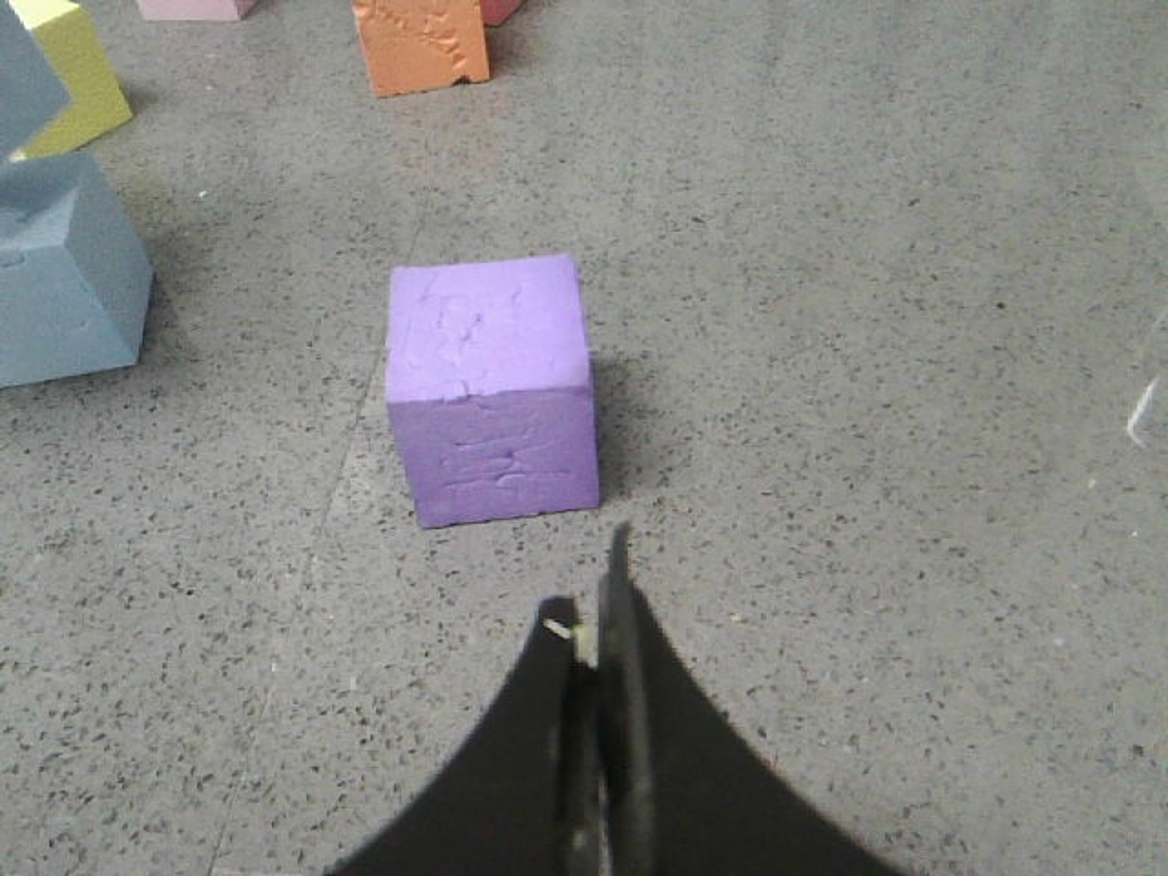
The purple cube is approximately 2.2 inches in width.
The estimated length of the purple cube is 3.2 inches.
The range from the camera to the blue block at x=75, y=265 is 12.4 inches.
